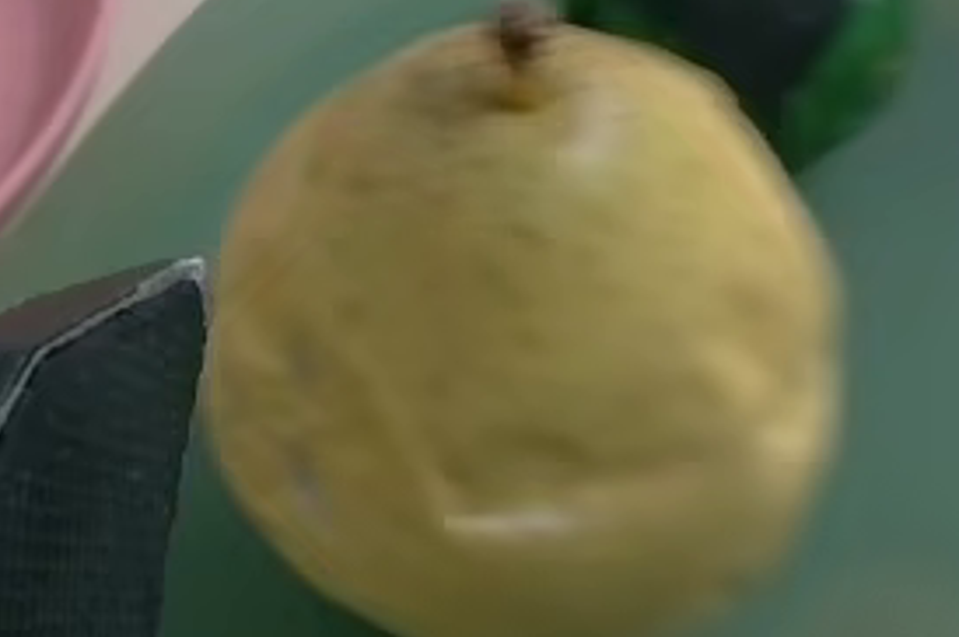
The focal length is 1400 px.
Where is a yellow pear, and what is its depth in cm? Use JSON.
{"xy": [530, 355], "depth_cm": 12.2}
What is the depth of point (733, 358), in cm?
12.8
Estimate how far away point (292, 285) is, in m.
0.132
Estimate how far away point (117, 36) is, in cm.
25.5
